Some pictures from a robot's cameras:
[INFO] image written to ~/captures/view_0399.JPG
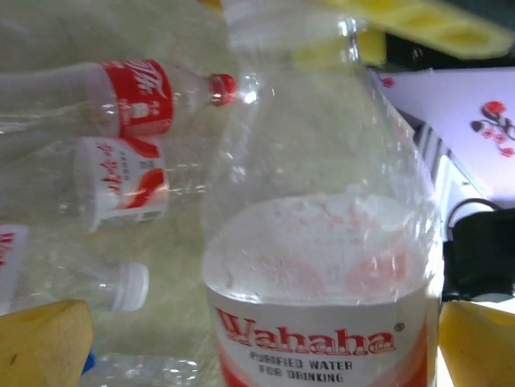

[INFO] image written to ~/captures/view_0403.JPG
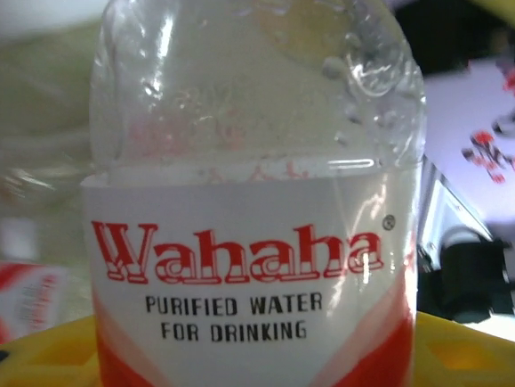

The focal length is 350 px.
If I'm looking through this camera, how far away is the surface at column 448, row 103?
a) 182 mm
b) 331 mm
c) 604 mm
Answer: c)
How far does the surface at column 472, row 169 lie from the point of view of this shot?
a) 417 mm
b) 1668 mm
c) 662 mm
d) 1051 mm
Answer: c)
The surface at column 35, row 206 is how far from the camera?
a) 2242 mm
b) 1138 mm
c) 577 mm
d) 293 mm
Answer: d)
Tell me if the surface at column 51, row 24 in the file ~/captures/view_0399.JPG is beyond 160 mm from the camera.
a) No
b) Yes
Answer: b)
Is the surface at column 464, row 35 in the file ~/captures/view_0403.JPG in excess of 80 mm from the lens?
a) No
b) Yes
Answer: b)
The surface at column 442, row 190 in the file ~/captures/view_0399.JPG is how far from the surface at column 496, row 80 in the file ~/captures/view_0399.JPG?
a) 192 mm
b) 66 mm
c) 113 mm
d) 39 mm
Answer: a)
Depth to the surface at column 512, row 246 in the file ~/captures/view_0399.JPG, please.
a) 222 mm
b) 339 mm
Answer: b)
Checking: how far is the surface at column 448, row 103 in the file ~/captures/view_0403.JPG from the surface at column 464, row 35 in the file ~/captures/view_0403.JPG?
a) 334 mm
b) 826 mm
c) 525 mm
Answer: c)
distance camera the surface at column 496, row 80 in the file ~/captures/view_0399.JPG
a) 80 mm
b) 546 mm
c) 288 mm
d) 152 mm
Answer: b)
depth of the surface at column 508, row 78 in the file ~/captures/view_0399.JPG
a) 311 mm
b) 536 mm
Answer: b)
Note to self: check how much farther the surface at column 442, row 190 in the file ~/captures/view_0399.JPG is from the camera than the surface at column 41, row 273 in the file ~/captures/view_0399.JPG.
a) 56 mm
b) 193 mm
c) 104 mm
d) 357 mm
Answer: d)
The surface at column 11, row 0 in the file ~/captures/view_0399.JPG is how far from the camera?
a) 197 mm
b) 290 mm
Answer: b)
